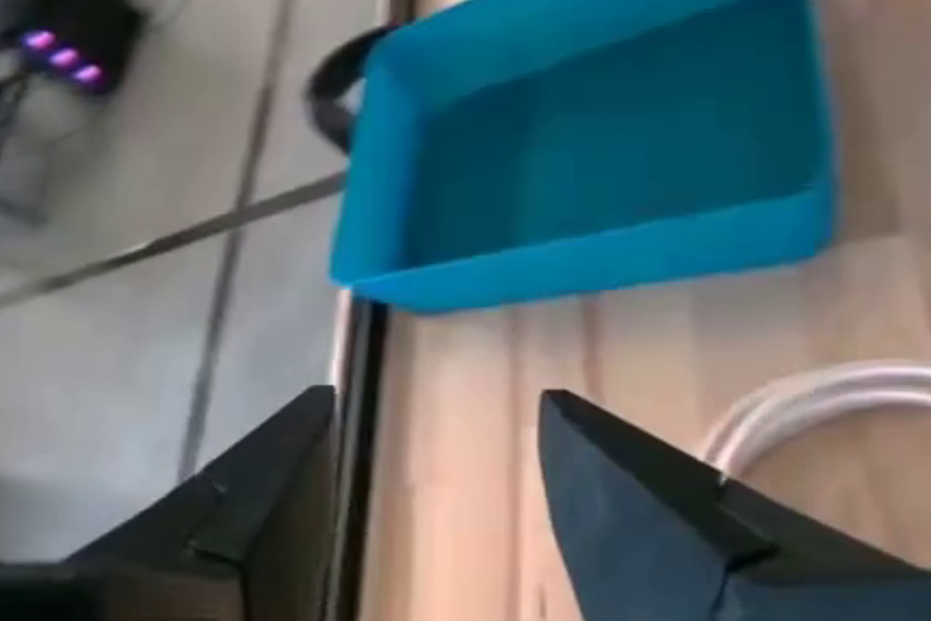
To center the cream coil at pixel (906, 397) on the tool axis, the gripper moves 0.191 m right and 0.071 m down.
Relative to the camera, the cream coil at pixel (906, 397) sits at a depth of 0.271 m.
